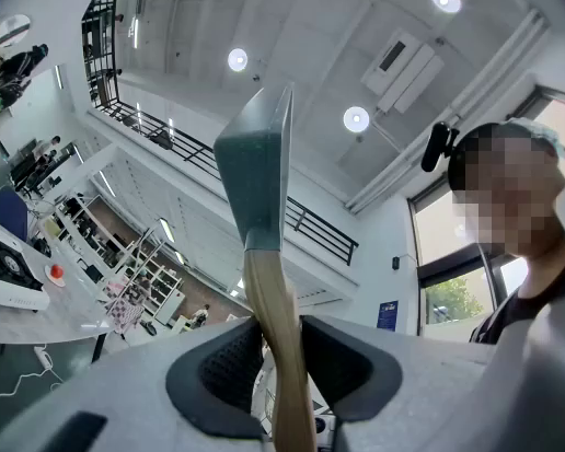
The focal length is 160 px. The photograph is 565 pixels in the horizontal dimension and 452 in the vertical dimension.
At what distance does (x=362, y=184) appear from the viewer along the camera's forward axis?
156.75 inches

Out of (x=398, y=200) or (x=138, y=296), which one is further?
(x=398, y=200)

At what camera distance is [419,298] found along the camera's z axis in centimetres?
166.5

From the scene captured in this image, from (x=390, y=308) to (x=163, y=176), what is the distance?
3810 millimetres

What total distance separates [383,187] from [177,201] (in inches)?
171.28

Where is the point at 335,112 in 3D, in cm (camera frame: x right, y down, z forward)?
(115.0, -249.1, 313.0)

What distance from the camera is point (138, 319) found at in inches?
89.77

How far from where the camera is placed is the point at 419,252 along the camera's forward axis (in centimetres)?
214.7

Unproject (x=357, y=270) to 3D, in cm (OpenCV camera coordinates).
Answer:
(137.8, 81.6, 280.6)

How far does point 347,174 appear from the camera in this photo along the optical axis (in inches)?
157.16

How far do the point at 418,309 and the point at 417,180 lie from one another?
7.910ft

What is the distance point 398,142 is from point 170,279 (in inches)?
331.37

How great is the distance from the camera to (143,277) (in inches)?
98.88

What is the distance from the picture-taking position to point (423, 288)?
1.743 meters

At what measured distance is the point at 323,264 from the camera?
101.82 inches

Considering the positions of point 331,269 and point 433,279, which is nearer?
point 433,279

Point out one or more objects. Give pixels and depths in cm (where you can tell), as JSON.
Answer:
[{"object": "stove", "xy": [8, 269]}, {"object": "blue wall sign", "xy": [388, 315], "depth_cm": 169.7}]
